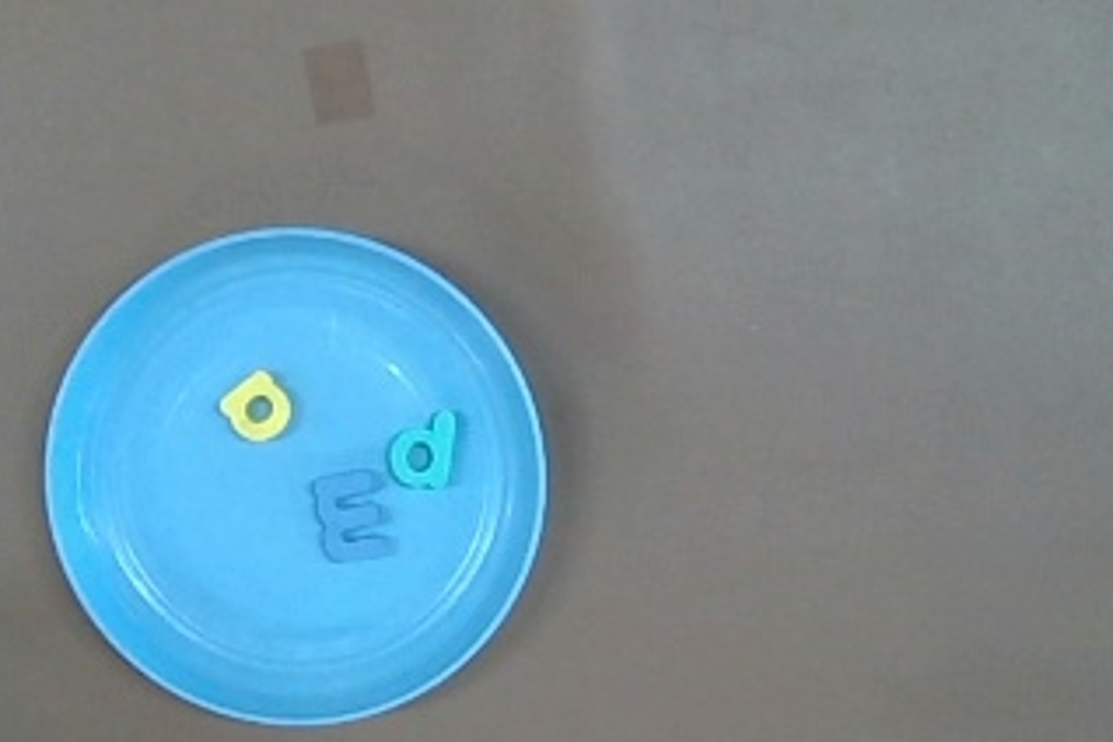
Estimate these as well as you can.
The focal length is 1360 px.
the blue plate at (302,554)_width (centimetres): 19.6
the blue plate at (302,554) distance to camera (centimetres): 56.0
